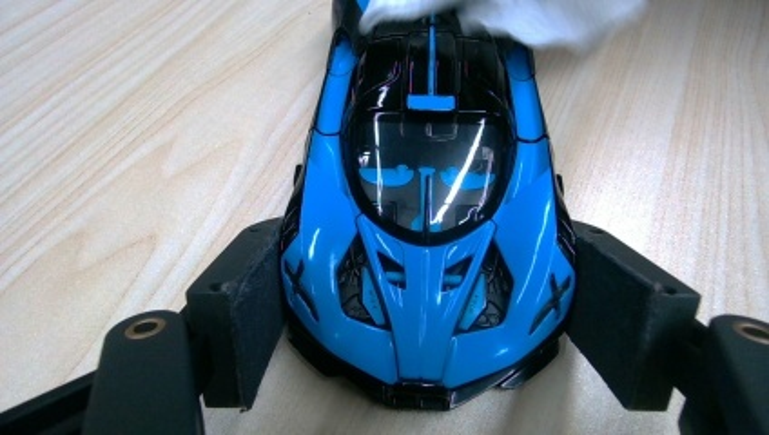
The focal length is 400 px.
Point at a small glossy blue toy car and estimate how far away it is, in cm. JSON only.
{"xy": [428, 236], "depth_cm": 8.0}
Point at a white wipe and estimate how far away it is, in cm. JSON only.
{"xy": [548, 22], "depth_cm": 9.9}
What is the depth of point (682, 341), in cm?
6.3
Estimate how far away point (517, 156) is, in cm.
8.8
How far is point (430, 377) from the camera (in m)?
0.081
